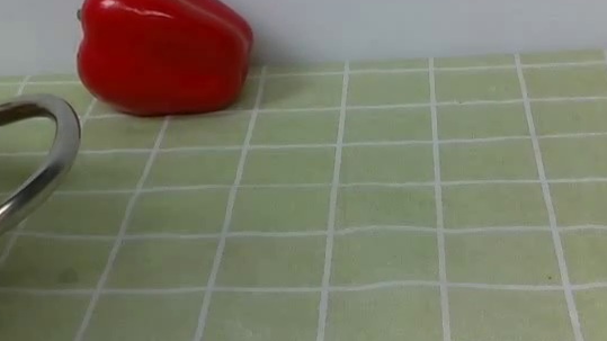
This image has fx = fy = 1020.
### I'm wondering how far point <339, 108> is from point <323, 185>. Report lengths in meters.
about 0.077 meters

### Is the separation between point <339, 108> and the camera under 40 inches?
yep

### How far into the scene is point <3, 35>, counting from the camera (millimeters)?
about 609 millimeters

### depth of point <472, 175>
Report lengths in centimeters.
about 47.2 centimeters

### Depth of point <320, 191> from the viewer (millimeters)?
about 472 millimeters

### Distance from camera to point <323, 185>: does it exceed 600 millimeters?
nope

